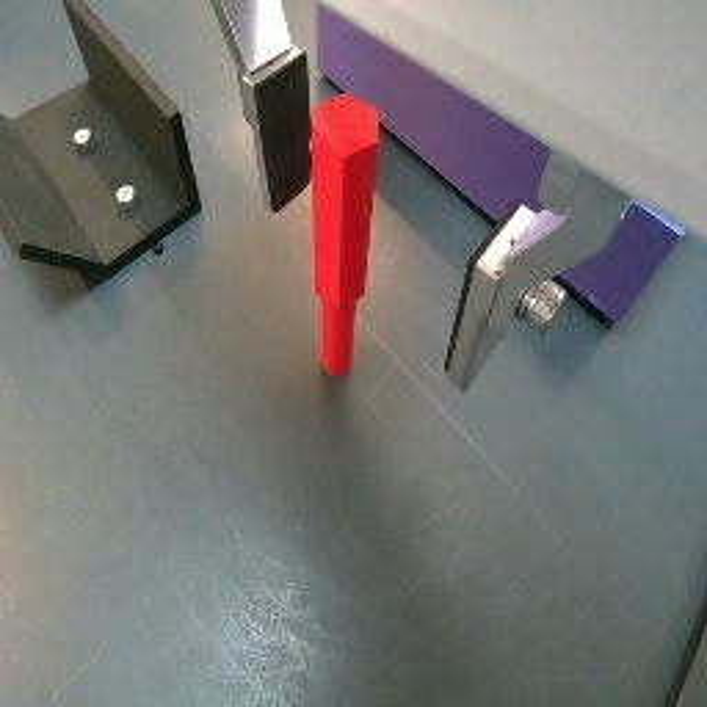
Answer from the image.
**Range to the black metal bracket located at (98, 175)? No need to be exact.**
25 cm.

